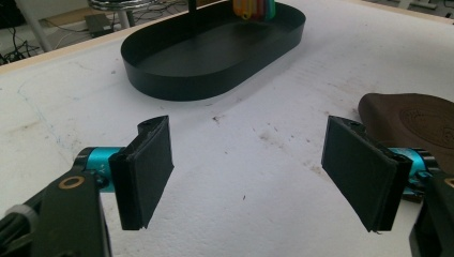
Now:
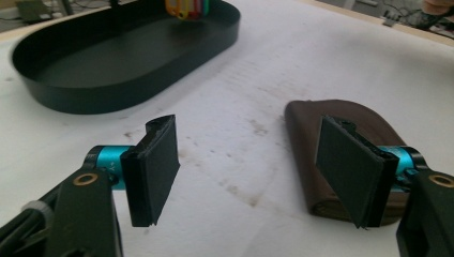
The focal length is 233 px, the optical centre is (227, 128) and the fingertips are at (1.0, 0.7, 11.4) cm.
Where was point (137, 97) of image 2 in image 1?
[219, 88]
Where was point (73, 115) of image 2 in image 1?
[167, 101]
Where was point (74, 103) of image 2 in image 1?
[169, 90]
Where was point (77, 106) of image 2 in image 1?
[171, 93]
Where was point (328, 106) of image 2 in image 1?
[406, 99]
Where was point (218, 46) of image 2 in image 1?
[284, 47]
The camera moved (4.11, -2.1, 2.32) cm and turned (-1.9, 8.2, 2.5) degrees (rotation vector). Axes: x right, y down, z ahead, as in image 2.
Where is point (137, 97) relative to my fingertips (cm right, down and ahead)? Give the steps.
In image 1: (219, 88)
Lens distortion: small
Corrected for the turn = (219, 88) rotated by (1.9, -8.2, -2.5) degrees = (183, 80)
Disparity in x = 183 - 137 = 46 px
Pixels from centre = 183 - 227 = -44 px
Depth = (focal length * move right - pixels from centre * move ahead) / disparity = (233 * 4.11 - (-44) * 2.32) / 46 = (957.63 - (-102.08)) / 46 = 1059.71 / 46 = 23.0 cm
Right of the camera = (x - centre x) * depth / focal length = (137 - 227) * 23.0 / 233 = -8.9 cm
Down from the camera = (y - centre y) * depth / focal length = (97 - 128) * 23.0 / 233 = -3.1 cm
From the fingertips = (right, down, depth) - fingertips = (-8.9, -3.1, 23.0) - (1.0, 0.7, 11.4) = (-9.9, -3.8, 11.6) cm
Between the fingers? no
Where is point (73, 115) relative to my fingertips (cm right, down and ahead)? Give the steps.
In image 1: (167, 101)
Lens distortion: small
Corrected for the turn = (167, 101) rotated by (1.9, -8.2, -2.5) degrees = (128, 95)
Disparity in x = 128 - 73 = 55 px
Pixels from centre = 128 - 227 = -99 px
Depth = (focal length * move right - pixels from centre * move ahead) / disparity = (233 * 4.11 - (-99) * 2.32) / 55 = (957.63 - (-229.68)) / 55 = 1187.31 / 55 = 21.6 cm
Right of the camera: about -14.4 cm
Down from the camera: about -1.3 cm
From the fingertips = (right, down, depth) - fingertips = (-14.4, -1.3, 21.6) - (1.0, 0.7, 11.4) = (-15.4, -2.0, 10.2) cm
Between the fingers? no
